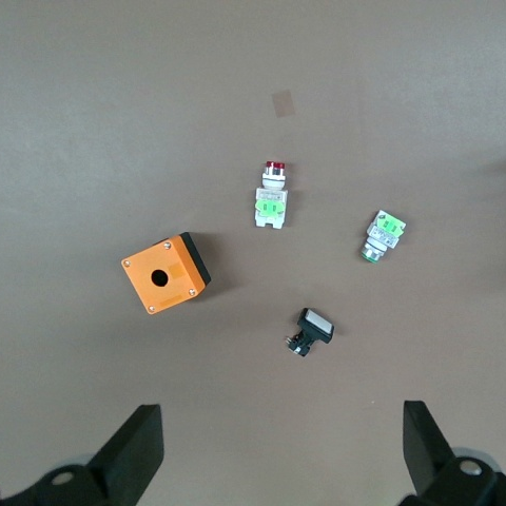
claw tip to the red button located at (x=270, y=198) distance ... 374 millimeters
